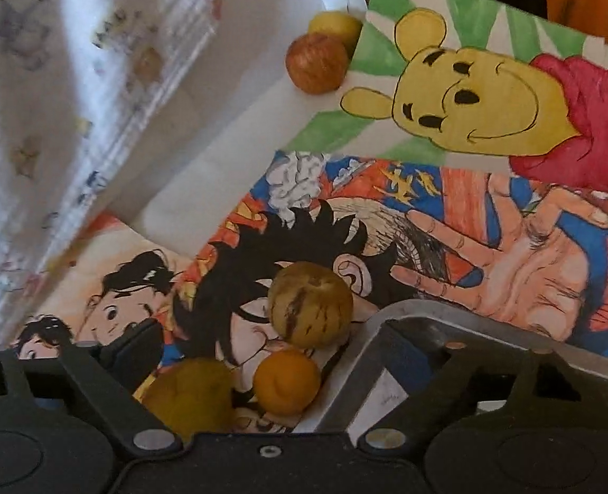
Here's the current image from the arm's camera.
The actual distance between the surface at column 195, row 157 and the surface at column 385, row 297 is close to 0.25 m.
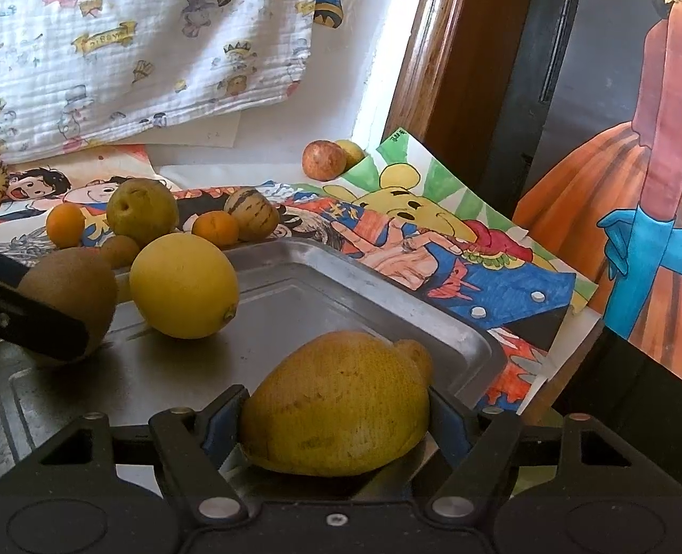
The actual distance between the surface at column 21, row 394 and the surface at column 511, row 391 is close to 0.26 m.
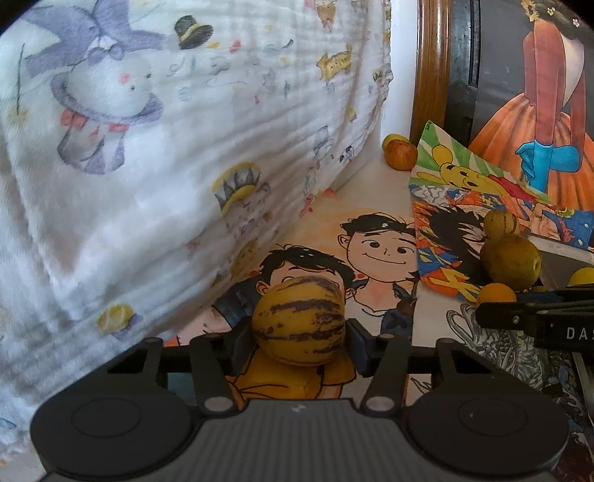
The actual distance between the surface at column 245, row 337 and the surface at column 192, row 199 is close to 0.07 m.
